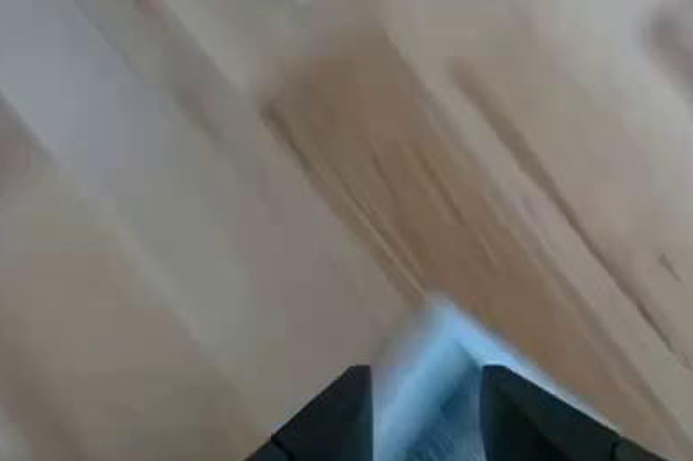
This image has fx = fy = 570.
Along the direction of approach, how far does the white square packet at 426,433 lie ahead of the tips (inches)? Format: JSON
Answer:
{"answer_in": 0.4}
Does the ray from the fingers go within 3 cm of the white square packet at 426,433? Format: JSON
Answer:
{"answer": true}
